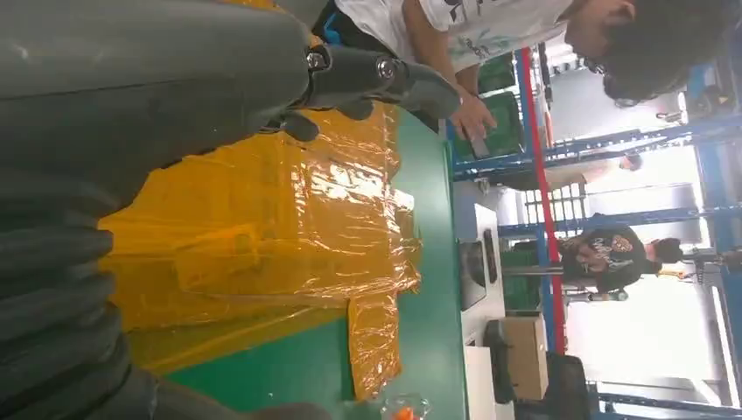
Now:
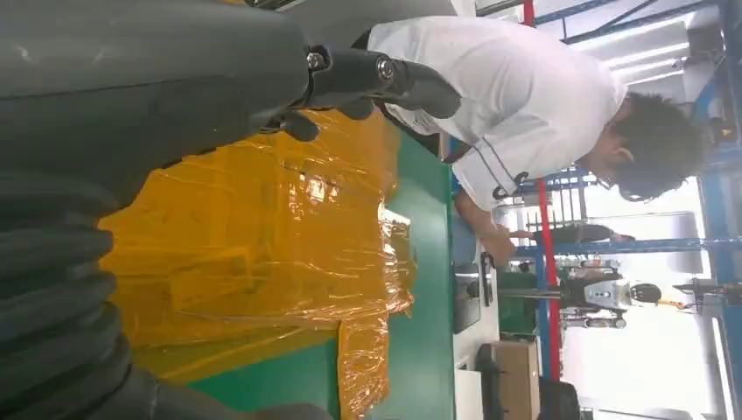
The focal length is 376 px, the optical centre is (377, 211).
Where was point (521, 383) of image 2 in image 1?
[529, 357]
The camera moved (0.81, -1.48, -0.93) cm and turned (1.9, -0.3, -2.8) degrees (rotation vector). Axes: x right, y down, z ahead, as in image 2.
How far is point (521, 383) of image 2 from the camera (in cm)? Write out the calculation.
Match in image 1: (529, 357)
Lens distortion: small
Corrected for the turn = (529, 357) rotated by (-1.9, 0.3, 2.8) degrees = (526, 379)
Parallax in x = 526 - 521 = 5 px, too small to triangulate
Depth ≈ 97.3 cm
